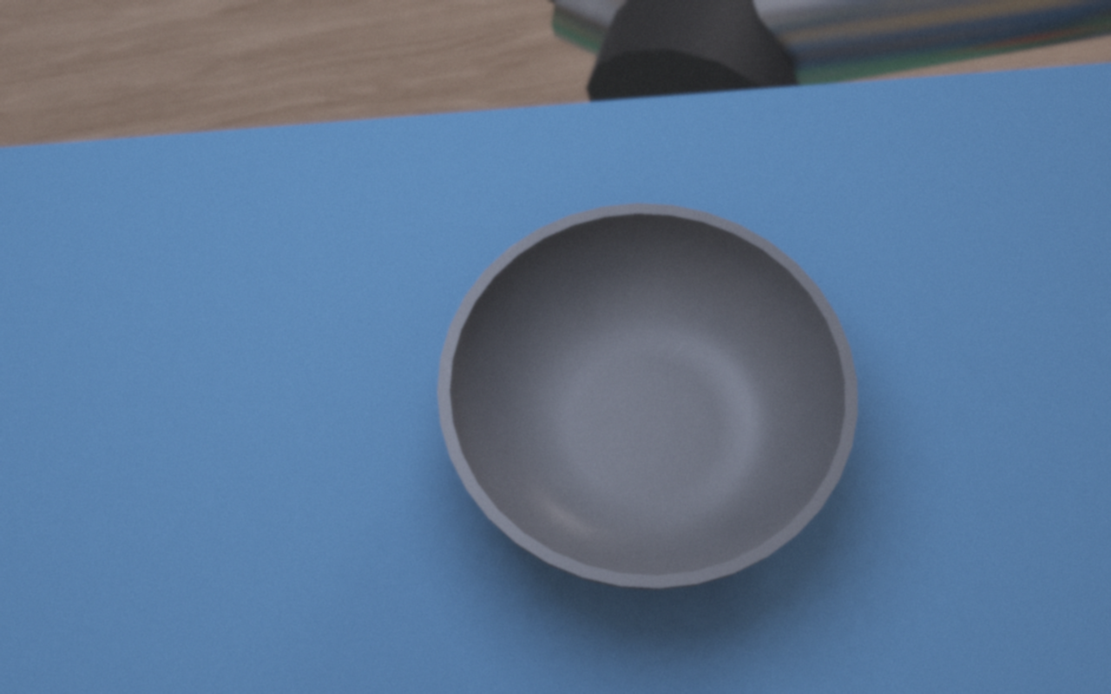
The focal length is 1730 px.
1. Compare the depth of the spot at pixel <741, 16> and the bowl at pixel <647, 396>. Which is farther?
The spot at pixel <741, 16> is the farther one.
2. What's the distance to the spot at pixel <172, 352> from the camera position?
The spot at pixel <172, 352> sits about 45.5 cm away.
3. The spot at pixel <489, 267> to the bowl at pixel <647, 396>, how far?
About 5.3 cm apart.
